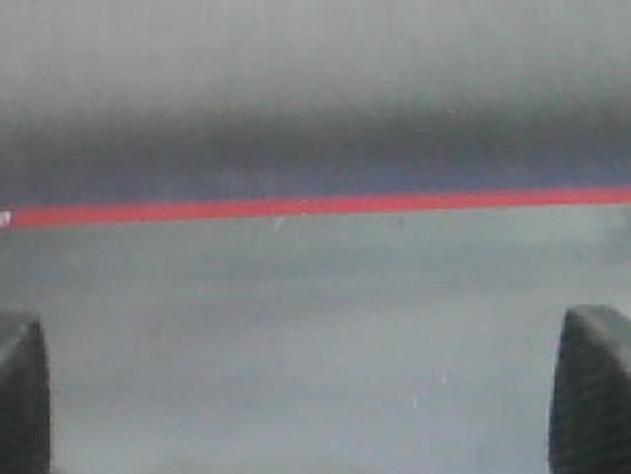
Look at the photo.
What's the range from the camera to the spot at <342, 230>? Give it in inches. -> 61.3 in.
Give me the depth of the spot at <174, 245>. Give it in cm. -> 153.7 cm.
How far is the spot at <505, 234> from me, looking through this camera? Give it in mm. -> 1590 mm.
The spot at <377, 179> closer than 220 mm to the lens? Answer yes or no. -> No.
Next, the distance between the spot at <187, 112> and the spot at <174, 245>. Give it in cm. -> 103.8 cm.
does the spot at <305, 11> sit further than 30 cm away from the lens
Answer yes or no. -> Yes.
